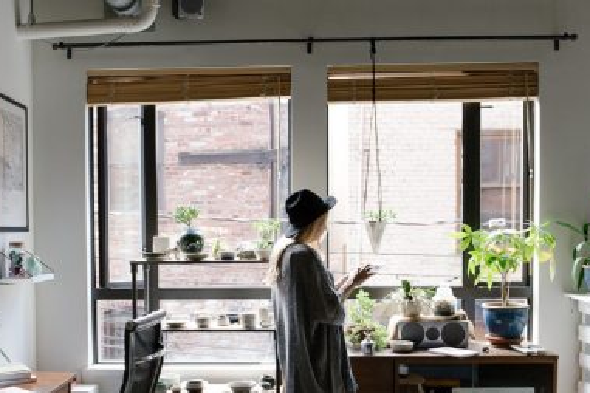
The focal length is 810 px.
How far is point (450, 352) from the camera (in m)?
4.020
